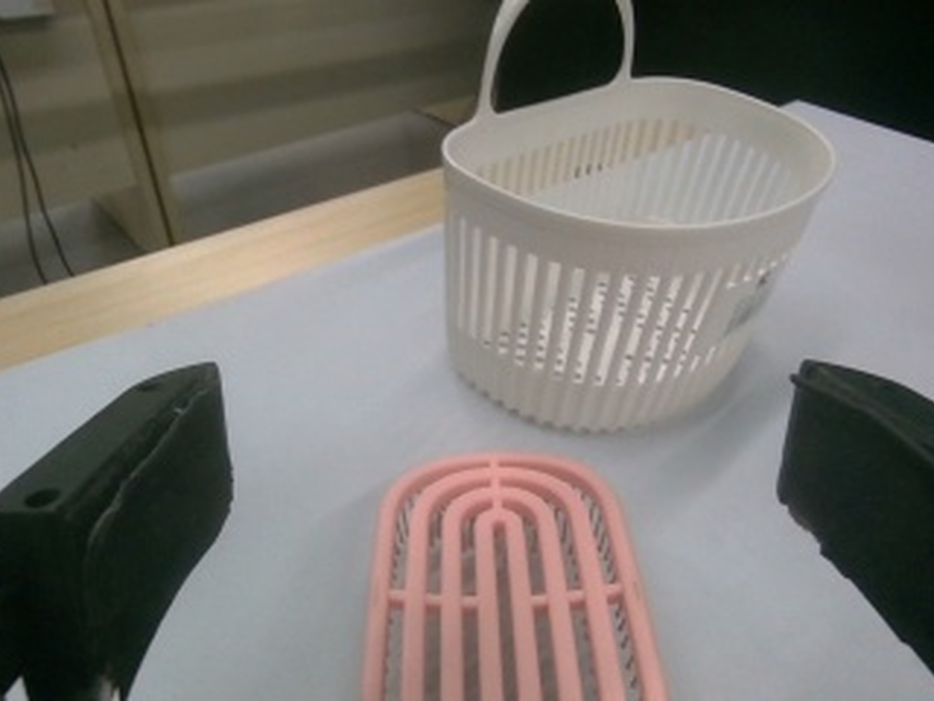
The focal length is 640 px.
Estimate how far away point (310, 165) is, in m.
1.59
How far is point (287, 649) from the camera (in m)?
0.19
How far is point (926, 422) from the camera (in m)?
0.07
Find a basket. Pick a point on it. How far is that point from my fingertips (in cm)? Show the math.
Where the fingertips would meet: pixel (492, 393), depth: about 11.4 cm
Basket: pixel (631, 188), depth: about 33.6 cm
Forward = object depth - fingertip depth = 33.6 - 11.4 = 22.2 cm
Right of the fingertips: about 9.3 cm
Down from the fingertips: about -9.4 cm
Straight-line distance = sqrt(forward^2 + right^2 + down^2) = sqrt(22.2^2 + 9.3^2 + (-9.4)^2) = 25.8 cm
